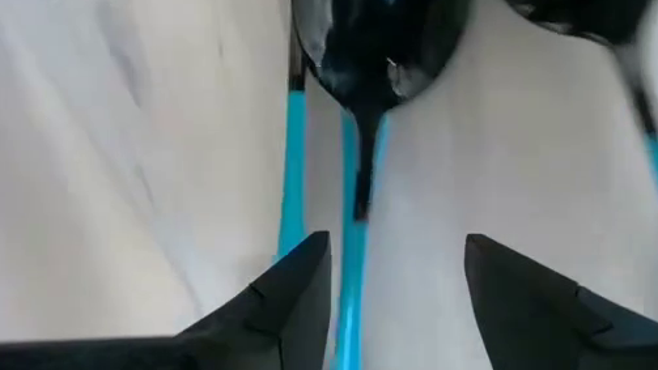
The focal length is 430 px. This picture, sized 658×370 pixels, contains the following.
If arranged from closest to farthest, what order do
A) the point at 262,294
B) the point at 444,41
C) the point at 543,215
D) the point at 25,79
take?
the point at 262,294
the point at 444,41
the point at 543,215
the point at 25,79

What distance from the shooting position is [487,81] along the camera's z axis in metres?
0.109

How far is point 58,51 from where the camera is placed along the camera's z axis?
138 millimetres

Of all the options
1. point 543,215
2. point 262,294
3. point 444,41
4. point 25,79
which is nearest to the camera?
point 262,294

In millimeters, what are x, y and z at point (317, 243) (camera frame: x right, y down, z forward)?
(-2, 13, 96)

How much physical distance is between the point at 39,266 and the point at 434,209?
0.151m

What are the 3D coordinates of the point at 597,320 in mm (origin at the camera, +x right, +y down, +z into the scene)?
(40, 20, 60)

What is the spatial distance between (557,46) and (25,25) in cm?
15.6

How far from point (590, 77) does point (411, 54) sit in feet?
0.161

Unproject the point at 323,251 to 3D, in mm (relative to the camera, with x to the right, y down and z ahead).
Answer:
(-1, 14, 91)

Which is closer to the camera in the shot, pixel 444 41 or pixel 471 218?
pixel 444 41

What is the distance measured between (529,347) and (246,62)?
3.99 inches

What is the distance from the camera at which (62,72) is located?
14.0cm

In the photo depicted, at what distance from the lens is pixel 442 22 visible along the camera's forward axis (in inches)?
3.70

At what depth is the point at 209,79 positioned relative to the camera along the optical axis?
0.128 meters

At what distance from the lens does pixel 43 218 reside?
0.163 m

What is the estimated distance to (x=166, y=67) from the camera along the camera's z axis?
130mm

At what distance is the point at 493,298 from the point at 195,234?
10.2 cm

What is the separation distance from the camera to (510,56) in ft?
0.347

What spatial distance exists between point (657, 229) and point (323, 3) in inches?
4.31

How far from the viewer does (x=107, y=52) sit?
5.26 inches

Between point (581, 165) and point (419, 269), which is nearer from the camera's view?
point (581, 165)

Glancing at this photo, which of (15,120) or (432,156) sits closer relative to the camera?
(432,156)
